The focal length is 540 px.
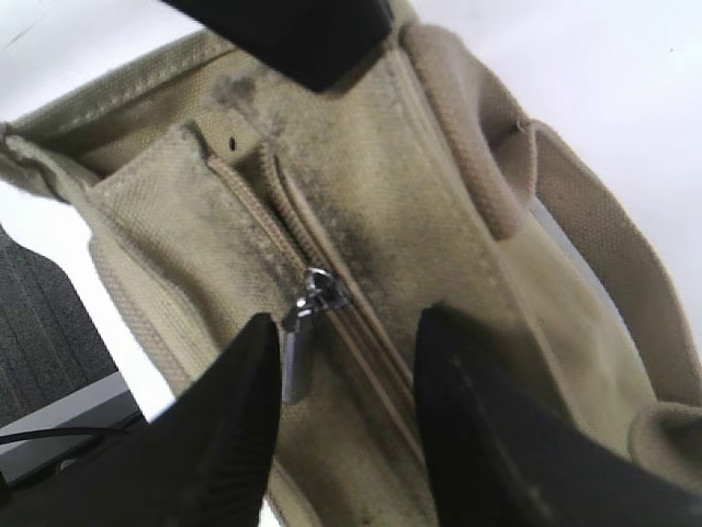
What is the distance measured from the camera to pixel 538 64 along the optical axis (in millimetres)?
323

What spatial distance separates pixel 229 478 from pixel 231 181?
72 mm

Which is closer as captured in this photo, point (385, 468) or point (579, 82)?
point (385, 468)

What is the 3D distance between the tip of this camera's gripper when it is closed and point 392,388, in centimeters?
1.7

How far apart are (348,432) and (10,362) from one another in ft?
4.837

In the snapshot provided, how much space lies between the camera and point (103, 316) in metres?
0.361

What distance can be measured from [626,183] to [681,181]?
0.029 meters

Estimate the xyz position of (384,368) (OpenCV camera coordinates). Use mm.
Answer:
(7, 30, 130)

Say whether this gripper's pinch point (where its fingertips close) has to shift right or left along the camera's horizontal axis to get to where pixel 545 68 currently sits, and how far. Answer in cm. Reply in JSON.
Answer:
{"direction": "right", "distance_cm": 11.5}

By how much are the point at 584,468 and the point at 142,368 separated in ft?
1.101

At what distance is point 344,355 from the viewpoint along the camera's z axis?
0.132 metres

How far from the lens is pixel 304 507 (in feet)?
0.442

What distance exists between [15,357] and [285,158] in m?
1.474

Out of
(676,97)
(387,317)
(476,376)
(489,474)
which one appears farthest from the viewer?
(676,97)

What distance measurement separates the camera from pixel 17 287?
134.6 centimetres

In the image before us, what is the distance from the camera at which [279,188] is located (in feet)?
0.414

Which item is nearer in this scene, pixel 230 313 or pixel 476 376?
pixel 476 376

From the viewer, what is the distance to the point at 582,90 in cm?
31.8

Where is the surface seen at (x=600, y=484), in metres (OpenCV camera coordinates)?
(0.028, 0.027, 0.062)

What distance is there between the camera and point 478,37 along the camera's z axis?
33.1 centimetres

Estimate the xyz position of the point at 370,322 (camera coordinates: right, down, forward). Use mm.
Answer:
(4, 19, 128)

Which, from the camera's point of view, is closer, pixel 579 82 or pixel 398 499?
pixel 398 499

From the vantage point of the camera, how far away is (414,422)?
13.0 centimetres

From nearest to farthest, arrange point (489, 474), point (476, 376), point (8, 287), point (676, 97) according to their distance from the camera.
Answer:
point (489, 474) → point (476, 376) → point (676, 97) → point (8, 287)

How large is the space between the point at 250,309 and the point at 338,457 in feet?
0.140

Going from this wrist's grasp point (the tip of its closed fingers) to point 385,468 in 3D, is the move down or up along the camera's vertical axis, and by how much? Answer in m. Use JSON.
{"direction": "down", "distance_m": 0.030}

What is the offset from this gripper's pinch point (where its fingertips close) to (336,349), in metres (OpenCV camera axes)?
(-0.003, 0.001, 0.011)
